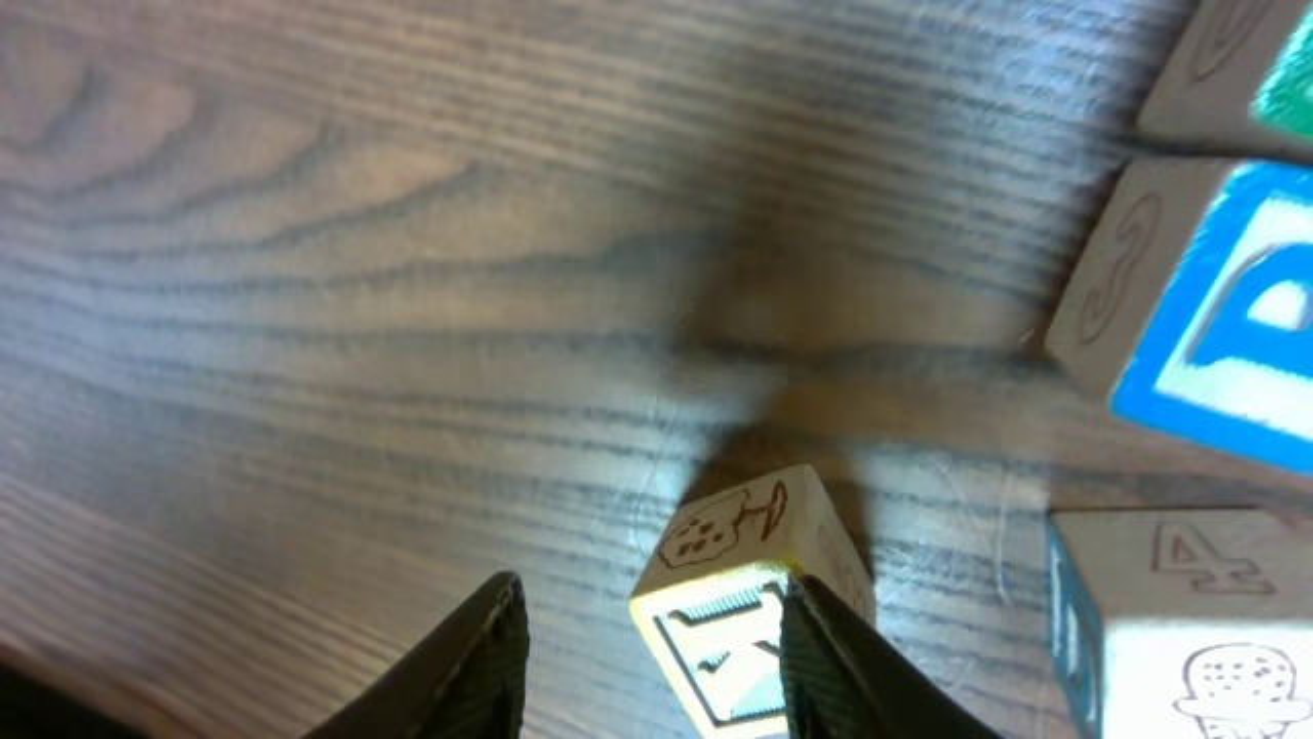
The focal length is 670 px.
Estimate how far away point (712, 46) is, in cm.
10.6
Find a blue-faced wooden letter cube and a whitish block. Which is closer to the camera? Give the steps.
Blue-faced wooden letter cube: pixel (1178, 335), depth ≈ 7.3 cm
Whitish block: pixel (753, 534), depth ≈ 10.7 cm
Depths: 7.3 < 10.7
Answer: blue-faced wooden letter cube
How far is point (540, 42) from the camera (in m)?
0.11
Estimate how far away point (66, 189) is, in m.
0.16
